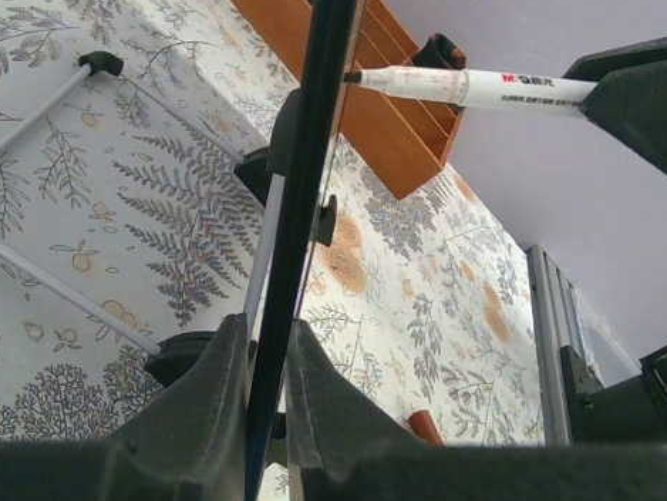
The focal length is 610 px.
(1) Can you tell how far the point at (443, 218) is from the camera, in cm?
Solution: Maybe 63.8 cm.
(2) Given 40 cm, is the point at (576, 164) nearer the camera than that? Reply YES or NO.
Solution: NO
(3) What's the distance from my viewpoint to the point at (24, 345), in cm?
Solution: Somewhere near 21.0 cm.
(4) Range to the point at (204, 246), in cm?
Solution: Maybe 31.8 cm.
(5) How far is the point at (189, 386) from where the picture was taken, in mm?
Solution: Roughly 96 mm.
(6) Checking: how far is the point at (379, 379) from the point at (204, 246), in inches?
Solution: 5.4 in
